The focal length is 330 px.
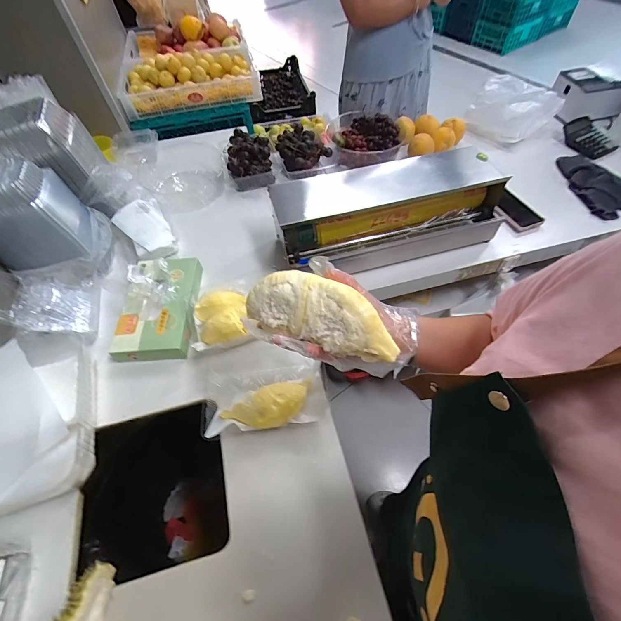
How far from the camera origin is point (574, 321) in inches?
8.87

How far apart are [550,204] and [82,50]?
4.337 ft

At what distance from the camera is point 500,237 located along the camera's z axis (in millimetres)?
800

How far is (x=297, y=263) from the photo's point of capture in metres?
0.750

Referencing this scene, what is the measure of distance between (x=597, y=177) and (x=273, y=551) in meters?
1.138

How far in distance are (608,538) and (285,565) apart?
0.455 m

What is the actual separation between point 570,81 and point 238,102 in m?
1.043

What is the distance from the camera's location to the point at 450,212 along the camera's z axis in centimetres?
78.2

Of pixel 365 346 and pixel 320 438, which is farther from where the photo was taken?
pixel 320 438

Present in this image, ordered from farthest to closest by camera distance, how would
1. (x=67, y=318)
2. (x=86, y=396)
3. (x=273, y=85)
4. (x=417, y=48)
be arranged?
(x=273, y=85), (x=417, y=48), (x=67, y=318), (x=86, y=396)

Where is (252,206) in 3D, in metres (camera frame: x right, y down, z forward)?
(-0.163, -0.296, 0.943)

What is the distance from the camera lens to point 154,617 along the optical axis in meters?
0.442

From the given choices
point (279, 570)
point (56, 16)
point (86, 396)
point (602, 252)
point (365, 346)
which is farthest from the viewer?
point (56, 16)

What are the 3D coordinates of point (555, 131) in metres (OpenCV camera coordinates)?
(0.778, -0.570, 1.024)

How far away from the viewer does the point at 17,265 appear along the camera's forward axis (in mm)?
734

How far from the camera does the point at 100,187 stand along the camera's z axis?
0.815 metres

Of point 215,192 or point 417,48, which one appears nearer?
point 215,192

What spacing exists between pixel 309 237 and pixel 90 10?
0.964 m

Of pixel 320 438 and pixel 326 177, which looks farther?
pixel 326 177

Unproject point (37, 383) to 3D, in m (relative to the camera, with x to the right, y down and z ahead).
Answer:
(-0.466, 0.124, 0.574)

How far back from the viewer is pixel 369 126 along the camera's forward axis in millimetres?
987

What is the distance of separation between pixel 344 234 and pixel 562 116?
836 millimetres

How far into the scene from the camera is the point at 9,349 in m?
0.604
